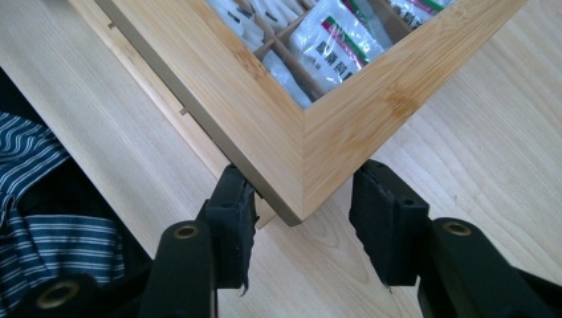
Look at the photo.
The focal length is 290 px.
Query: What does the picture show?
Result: A black two-fingered gripper is at the corner of a wooden box holding small packets in compartments, above a light wood-grain surface.
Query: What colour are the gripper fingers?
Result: Black
Query: Report the point-to-point distance between the point at <471, 221> and the striped garment @ <70, 245>. Use centimetres. Digits only.
Result: 34.0
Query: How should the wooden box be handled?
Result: Keep it level so the packets don't spill.
